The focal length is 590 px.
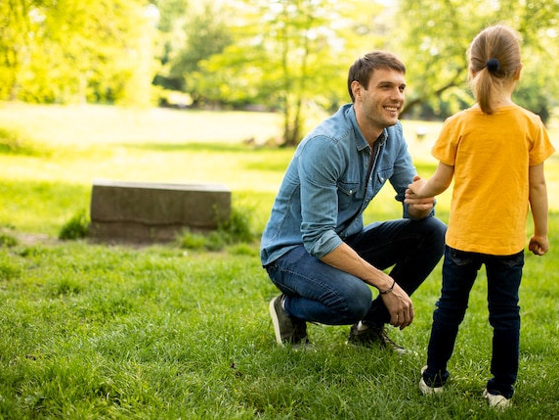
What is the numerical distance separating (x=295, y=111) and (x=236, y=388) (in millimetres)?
17861

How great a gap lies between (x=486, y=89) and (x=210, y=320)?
211 cm

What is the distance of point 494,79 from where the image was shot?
255 cm

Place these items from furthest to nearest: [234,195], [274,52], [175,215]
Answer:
[274,52] → [234,195] → [175,215]

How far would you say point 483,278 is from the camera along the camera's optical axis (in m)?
5.40

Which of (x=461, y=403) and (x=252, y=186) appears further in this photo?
(x=252, y=186)

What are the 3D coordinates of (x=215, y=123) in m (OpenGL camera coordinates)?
(-3.34, 4.49, -31.08)

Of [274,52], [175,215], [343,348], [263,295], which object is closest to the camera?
[343,348]

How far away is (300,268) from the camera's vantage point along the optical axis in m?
3.15

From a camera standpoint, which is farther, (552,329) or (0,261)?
(0,261)

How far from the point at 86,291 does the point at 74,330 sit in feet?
2.42

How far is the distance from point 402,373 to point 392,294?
44cm

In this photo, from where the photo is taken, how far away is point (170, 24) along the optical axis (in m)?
54.6

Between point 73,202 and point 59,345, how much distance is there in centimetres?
542

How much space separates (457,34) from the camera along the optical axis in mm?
14785

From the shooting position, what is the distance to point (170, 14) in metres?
55.4

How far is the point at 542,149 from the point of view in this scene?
2.61 meters

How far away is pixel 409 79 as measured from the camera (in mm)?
16839

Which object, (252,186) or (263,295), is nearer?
(263,295)

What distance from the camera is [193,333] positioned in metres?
3.45

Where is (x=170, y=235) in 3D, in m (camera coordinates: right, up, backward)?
(-1.13, -0.26, -6.20)

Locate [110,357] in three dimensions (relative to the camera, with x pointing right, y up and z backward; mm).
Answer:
(-860, -753, -3044)

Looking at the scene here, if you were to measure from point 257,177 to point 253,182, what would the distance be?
86 centimetres
